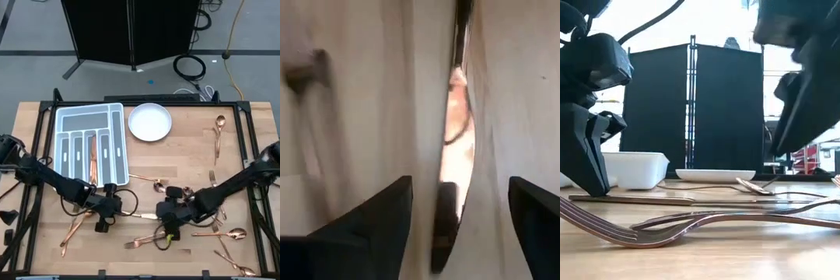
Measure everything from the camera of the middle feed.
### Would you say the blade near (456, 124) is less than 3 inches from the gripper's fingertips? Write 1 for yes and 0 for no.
1

